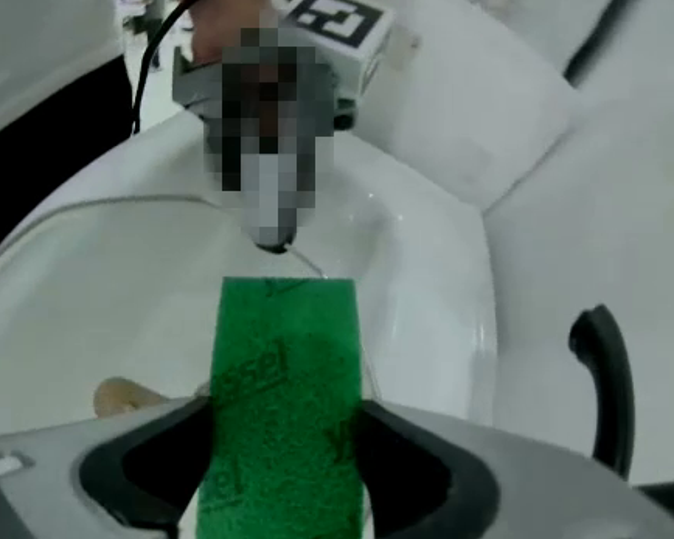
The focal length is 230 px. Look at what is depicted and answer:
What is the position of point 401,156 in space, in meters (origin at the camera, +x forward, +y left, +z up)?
(0.365, -0.108, 0.181)

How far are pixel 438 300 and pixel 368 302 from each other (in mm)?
71

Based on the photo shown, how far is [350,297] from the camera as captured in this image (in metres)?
0.123

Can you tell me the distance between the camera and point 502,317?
9.88 inches

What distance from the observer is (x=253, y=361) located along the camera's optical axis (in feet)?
0.331

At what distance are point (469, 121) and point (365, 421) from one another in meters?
0.392

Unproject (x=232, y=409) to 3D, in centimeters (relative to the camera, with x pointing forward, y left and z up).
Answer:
(9.0, 4.6, -6.5)

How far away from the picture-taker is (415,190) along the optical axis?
1.013ft

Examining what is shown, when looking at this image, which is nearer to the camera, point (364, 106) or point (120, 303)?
point (120, 303)

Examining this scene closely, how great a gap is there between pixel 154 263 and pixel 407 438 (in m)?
0.196

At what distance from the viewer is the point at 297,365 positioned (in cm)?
10.4

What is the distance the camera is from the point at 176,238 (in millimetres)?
165

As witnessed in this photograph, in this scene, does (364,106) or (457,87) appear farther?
(364,106)

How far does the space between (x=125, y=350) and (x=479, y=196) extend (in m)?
0.491

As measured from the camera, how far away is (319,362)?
4.18 inches

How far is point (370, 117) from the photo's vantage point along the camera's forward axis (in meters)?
0.337

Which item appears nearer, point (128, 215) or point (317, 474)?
point (317, 474)
